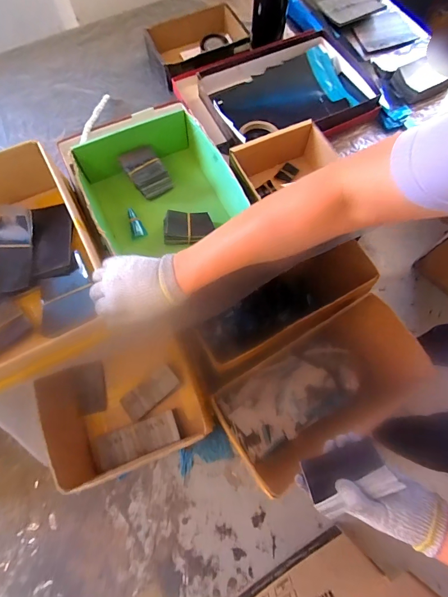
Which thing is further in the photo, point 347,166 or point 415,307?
point 415,307

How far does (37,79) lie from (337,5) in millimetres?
809

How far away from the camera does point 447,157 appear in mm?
277

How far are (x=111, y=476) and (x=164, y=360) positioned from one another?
29.1 centimetres

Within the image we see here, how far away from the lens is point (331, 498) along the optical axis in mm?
411

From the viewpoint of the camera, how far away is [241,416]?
119.3 cm

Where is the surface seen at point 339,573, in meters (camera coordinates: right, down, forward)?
(0.303, 0.717, 0.863)

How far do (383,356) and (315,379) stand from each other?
0.933 ft

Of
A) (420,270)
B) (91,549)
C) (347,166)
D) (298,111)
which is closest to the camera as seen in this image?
(347,166)

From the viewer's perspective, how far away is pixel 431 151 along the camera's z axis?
28.4 centimetres

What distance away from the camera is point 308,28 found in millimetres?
838

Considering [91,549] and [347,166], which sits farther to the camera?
[91,549]

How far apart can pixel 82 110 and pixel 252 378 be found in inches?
38.41

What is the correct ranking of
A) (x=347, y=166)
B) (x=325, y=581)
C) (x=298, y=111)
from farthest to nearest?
1. (x=325, y=581)
2. (x=298, y=111)
3. (x=347, y=166)

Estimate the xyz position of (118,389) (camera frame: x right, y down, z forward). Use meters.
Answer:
(-0.284, 0.245, 0.892)

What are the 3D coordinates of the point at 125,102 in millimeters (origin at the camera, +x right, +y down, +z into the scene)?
(-230, -457, 773)

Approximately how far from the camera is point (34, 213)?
630 millimetres

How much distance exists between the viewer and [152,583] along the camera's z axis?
108.8 centimetres

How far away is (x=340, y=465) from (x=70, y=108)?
2.970ft

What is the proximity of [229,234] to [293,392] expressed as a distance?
37.39 inches

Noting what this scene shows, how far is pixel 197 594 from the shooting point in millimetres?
1091

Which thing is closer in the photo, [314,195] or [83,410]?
[314,195]

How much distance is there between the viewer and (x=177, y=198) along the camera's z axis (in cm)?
65.7
